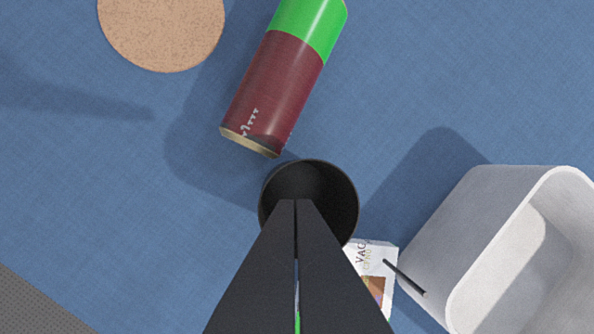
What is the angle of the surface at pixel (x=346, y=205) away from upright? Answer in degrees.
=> about 0 degrees
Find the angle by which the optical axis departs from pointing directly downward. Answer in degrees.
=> about 6 degrees
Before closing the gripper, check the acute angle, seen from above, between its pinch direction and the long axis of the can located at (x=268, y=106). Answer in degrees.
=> about 63 degrees
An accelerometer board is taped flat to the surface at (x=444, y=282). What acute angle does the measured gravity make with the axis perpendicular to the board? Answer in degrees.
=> about 90 degrees
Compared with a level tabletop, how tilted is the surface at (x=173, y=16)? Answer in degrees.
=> about 0 degrees
